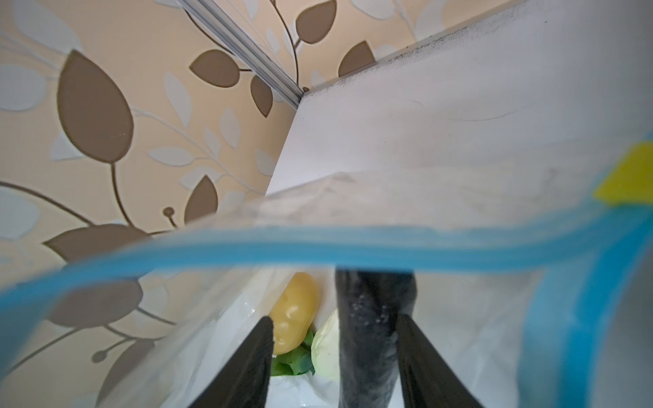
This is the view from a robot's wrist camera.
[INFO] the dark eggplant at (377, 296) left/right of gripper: right
